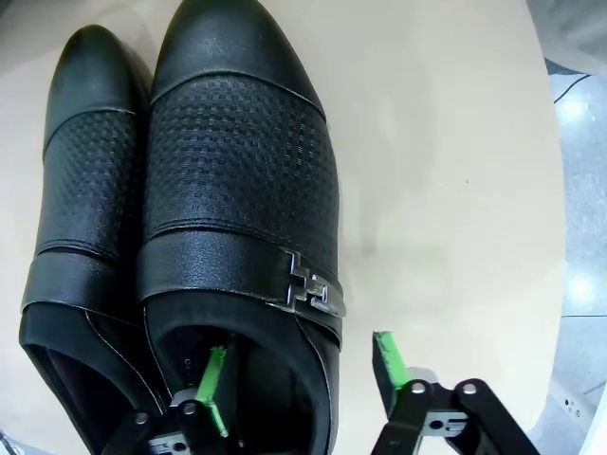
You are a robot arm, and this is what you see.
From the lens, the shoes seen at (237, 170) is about 4.6 inches away.
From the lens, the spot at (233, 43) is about 5.5 inches away.
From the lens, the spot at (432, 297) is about 7.4 inches away.
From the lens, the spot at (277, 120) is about 5.1 inches away.
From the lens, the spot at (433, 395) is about 3.6 inches away.
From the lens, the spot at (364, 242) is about 7.5 inches away.
